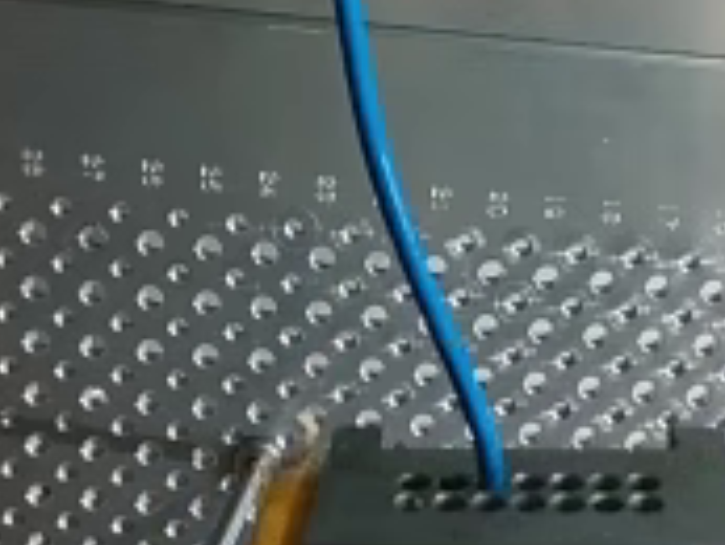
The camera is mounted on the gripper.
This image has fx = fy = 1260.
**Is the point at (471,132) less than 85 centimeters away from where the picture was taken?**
yes

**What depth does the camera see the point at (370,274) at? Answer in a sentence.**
The distance between the camera and the point at (370,274) comes out to 45.0 centimeters.

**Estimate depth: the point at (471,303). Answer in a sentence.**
From the lens, the point at (471,303) is about 44.9 centimeters away.

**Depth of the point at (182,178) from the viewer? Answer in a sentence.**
Relative to the camera, the point at (182,178) sits at a depth of 44.8 centimeters.

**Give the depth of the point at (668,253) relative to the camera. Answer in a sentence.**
The range from the camera to the point at (668,253) is 43.7 centimeters.

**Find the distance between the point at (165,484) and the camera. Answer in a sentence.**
The point at (165,484) appears at a camera distance of 47.9 centimeters.

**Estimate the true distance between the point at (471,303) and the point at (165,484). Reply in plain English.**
Straight-line distance, the point at (471,303) to the point at (165,484): 13.4 centimeters.

